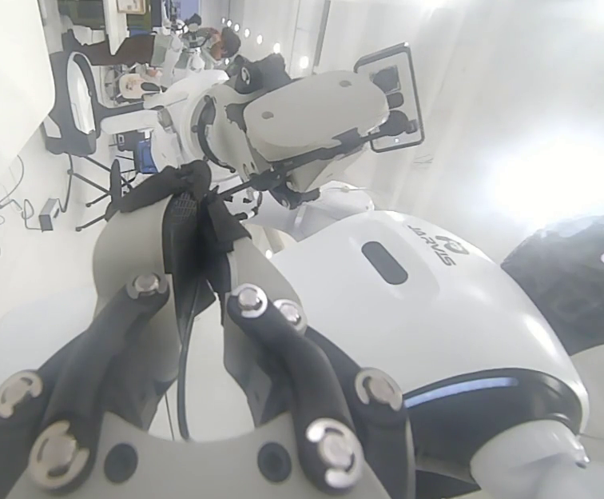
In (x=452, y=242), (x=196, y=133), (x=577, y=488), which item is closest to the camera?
(x=196, y=133)

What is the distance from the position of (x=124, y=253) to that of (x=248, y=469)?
0.223 feet

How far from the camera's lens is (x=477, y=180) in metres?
4.036

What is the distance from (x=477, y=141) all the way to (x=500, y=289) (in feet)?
13.023

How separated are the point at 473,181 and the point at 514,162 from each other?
1.234 feet

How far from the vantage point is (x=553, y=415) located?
0.414 m

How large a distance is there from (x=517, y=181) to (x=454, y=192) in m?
0.550

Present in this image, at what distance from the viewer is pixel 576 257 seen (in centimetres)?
54.7

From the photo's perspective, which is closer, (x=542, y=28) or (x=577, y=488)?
(x=577, y=488)

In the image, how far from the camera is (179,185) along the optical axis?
12.0 cm

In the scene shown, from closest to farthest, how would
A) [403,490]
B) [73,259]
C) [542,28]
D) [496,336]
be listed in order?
[403,490]
[496,336]
[73,259]
[542,28]

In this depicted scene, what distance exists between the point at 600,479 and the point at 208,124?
399 millimetres

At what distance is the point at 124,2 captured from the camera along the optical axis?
178.2cm

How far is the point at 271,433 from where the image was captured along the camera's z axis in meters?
0.070

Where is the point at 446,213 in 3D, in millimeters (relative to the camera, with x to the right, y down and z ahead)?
(1418, -430, 4329)

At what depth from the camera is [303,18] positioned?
5.520 m

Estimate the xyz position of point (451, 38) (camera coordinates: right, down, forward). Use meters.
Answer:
(1.451, -2.214, 3.997)

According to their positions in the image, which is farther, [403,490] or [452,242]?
[452,242]

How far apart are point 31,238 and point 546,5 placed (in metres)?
4.419

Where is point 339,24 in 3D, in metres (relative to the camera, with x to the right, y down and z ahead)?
(0.475, -3.200, 5.007)

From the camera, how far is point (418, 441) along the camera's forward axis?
40.8 centimetres

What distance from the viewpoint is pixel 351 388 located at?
3.16 inches

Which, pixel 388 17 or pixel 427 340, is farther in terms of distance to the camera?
pixel 388 17
